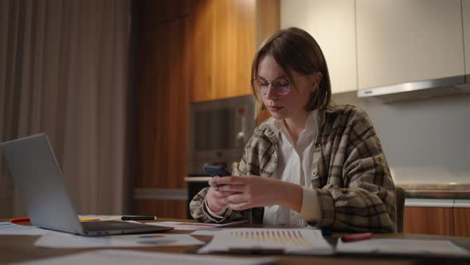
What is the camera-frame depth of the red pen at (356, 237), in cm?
76.8
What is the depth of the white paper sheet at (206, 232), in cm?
97.6
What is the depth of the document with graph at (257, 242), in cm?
73.6
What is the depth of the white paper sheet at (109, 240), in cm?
81.7
